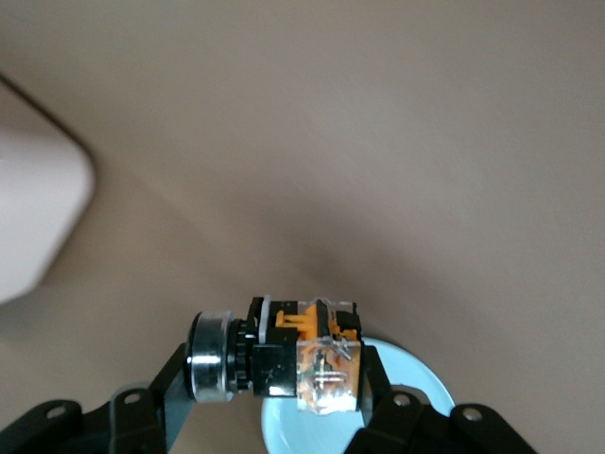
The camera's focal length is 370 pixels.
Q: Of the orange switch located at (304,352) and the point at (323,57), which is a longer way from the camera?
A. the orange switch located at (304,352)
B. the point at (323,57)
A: B
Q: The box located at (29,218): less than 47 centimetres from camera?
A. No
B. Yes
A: B
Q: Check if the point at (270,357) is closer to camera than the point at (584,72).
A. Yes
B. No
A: A
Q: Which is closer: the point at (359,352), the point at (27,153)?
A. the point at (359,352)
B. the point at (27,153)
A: A
